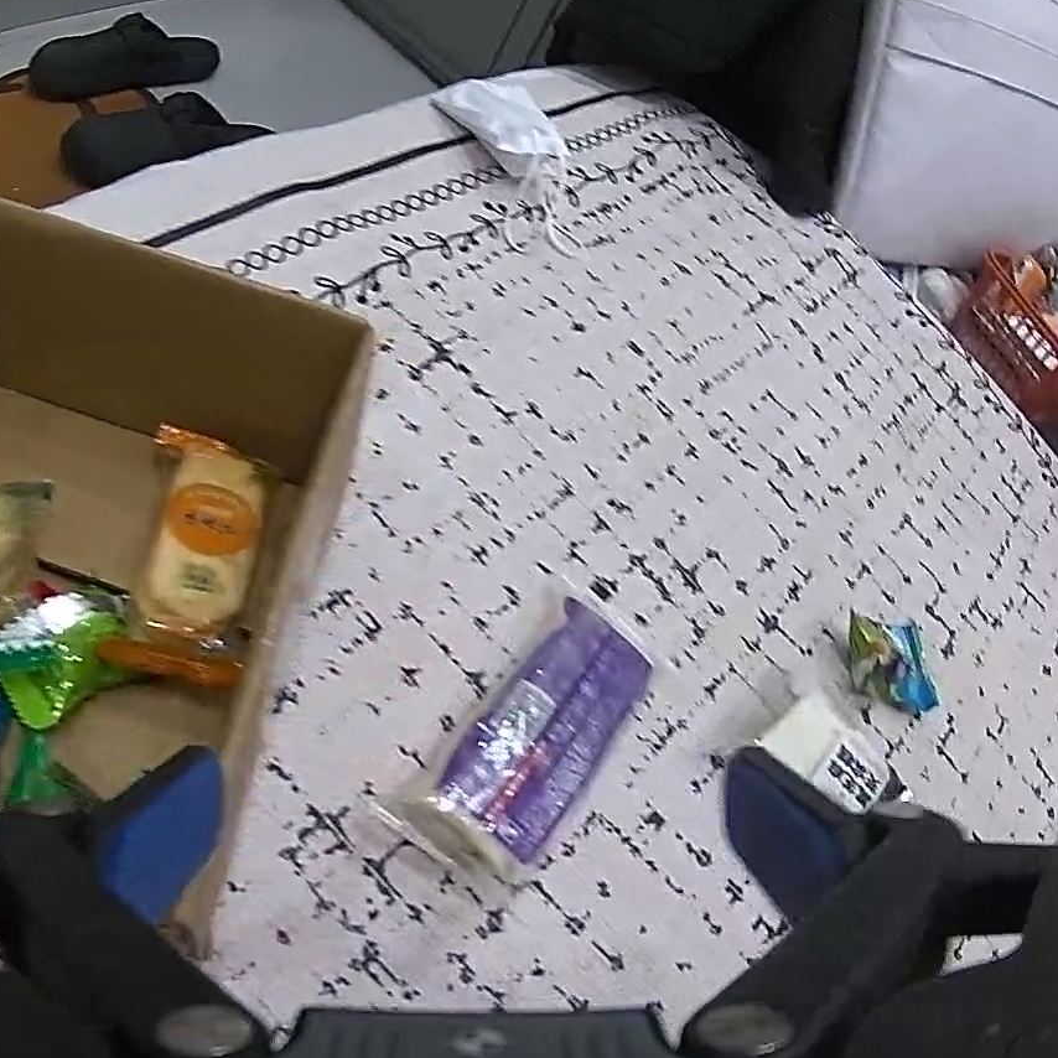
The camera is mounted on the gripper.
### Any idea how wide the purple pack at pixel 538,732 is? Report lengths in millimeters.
45 millimeters.

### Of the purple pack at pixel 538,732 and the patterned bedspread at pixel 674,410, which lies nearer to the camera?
The purple pack.

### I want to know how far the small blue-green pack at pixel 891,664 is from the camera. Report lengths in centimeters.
38 centimeters.

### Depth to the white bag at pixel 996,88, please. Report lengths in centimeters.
53 centimeters.

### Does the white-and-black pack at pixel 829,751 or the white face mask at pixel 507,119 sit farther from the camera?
The white face mask.

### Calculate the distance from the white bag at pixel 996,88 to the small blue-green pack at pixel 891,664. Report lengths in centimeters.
45 centimeters.

